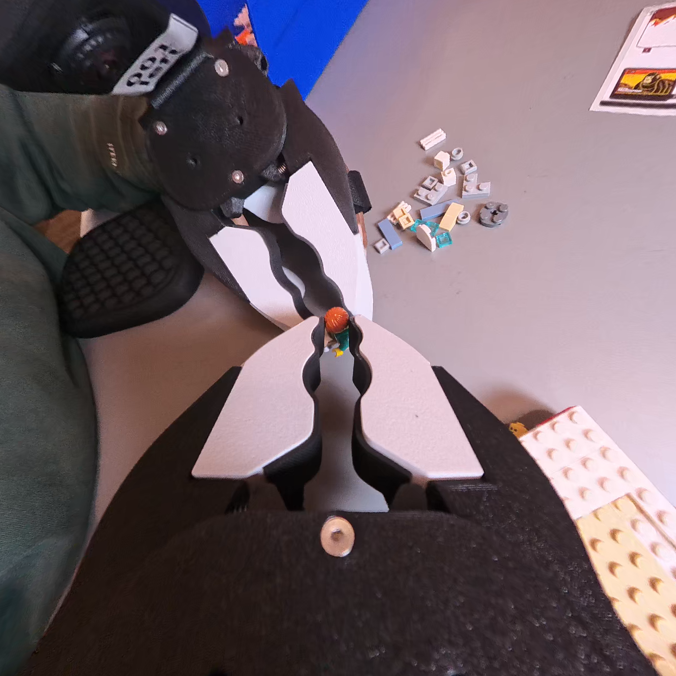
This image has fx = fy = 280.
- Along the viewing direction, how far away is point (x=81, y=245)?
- 30.3 cm
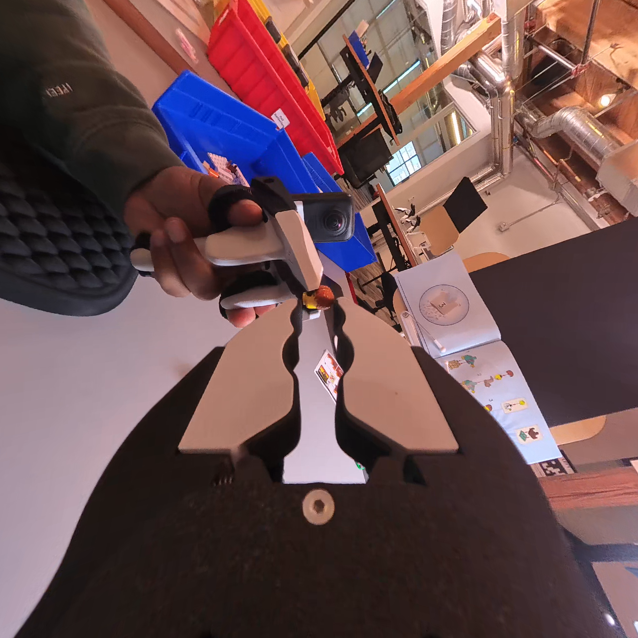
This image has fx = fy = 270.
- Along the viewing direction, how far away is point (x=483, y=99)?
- 451.3 cm
